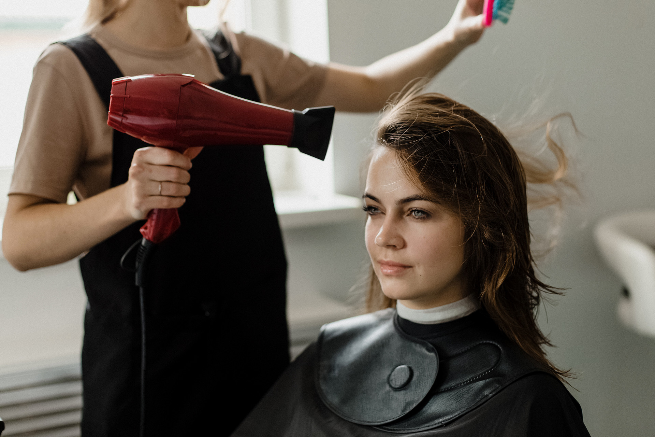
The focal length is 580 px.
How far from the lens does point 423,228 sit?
87 cm

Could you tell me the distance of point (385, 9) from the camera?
151 cm

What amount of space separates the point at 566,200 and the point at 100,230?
871 millimetres

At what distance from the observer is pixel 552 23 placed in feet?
3.07

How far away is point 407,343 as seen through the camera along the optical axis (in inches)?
38.2

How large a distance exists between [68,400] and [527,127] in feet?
3.86

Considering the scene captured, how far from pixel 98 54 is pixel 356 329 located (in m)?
0.66

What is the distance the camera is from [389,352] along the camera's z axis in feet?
3.26

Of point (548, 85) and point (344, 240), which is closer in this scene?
point (548, 85)

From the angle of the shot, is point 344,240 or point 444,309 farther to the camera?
point 344,240

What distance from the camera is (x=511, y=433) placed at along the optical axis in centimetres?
76

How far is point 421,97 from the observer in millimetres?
973

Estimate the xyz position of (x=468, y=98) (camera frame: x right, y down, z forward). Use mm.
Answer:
(324, -275, 1345)

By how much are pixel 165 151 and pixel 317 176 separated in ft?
3.48

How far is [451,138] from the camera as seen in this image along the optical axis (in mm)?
890

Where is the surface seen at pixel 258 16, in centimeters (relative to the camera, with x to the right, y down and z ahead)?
(-21, -61, 178)

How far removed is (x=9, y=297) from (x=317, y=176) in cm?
90

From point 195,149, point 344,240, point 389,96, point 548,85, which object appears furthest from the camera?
point 344,240

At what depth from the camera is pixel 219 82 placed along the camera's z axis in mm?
1058

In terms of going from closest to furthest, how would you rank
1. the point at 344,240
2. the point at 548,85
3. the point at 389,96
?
1. the point at 548,85
2. the point at 389,96
3. the point at 344,240

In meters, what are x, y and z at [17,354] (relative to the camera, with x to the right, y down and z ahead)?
(-0.74, 0.32, 1.40)

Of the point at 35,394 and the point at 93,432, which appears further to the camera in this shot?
the point at 35,394

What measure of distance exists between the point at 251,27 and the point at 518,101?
94 cm
